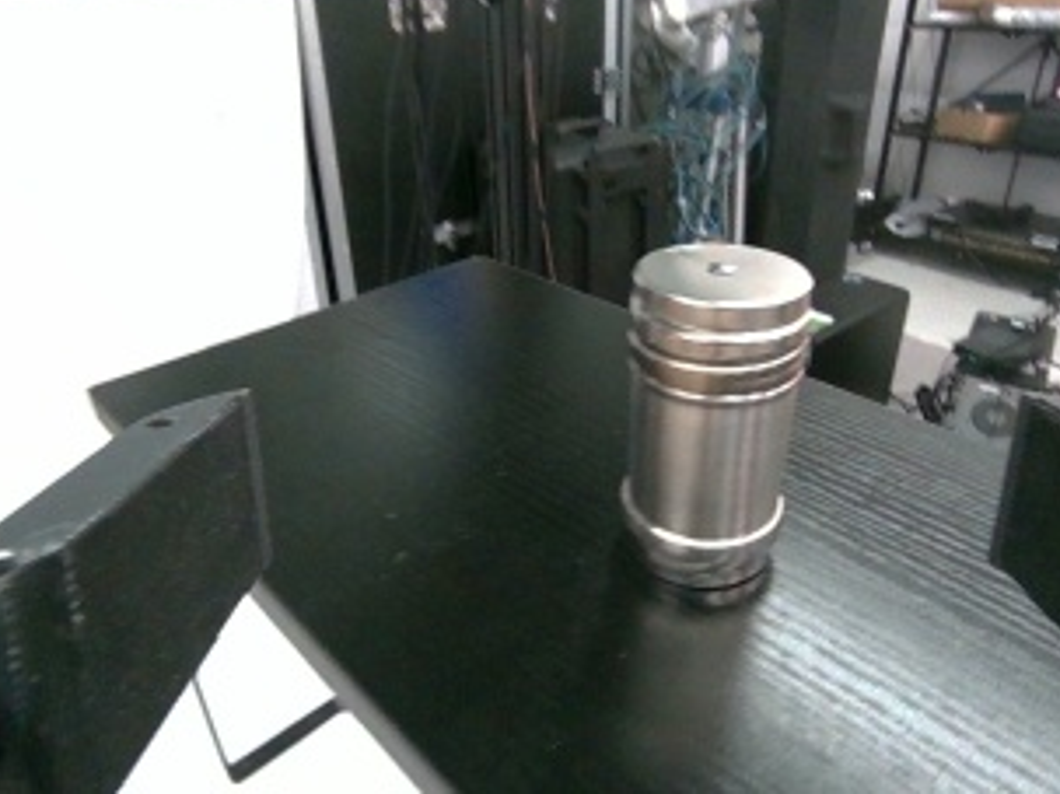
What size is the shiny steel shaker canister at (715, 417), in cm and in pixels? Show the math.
True size ≈ 8.4 cm
Edges: (710, 586), (722, 247)
Size in pixels = √((722 − 710)² + (586 − 247)²) = 339 px
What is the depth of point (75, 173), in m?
1.483
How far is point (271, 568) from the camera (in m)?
0.203
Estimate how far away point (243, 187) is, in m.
1.672
